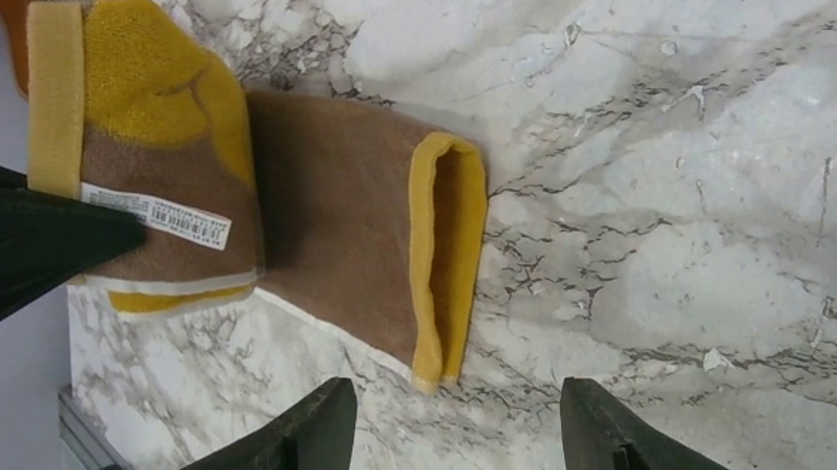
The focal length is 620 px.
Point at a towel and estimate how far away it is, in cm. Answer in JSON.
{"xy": [138, 137], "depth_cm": 23.5}
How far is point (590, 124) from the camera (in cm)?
23.4
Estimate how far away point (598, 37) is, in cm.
22.8
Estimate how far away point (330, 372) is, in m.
0.368
